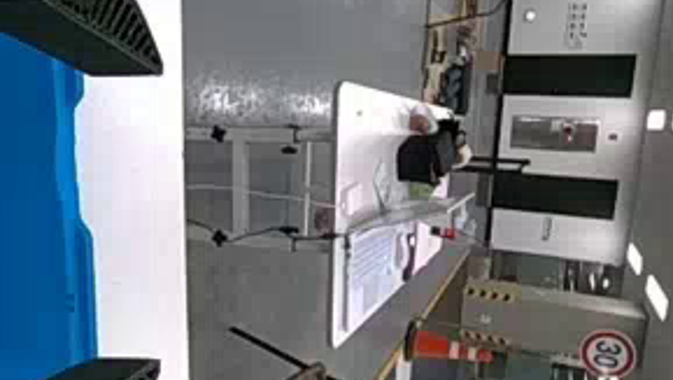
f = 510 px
Give the 3D distance separating the point at <592, 22> and the point at <310, 374>.
Answer:
917 cm
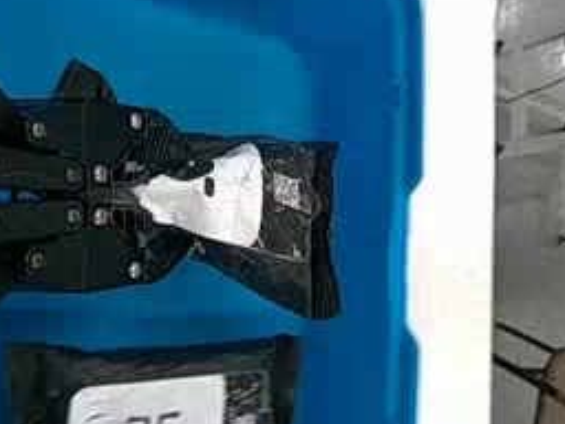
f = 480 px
Give the 3D distance separating the point at <349, 285> and the point at <146, 420>.
Answer:
12 cm
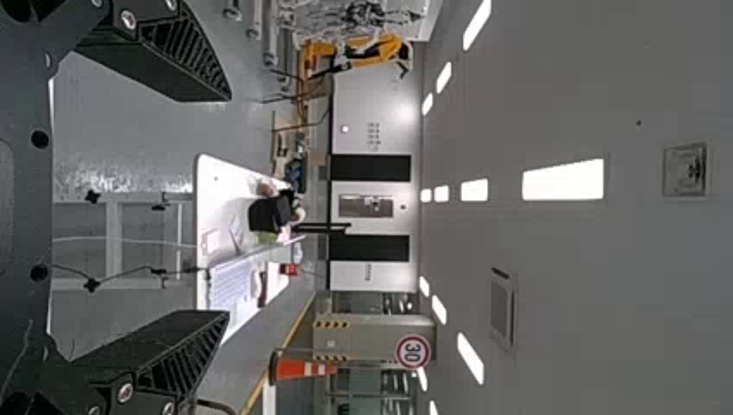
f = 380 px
Give the 3D distance separating the point at <593, 377> and the point at <68, 293>.
Answer:
302 cm
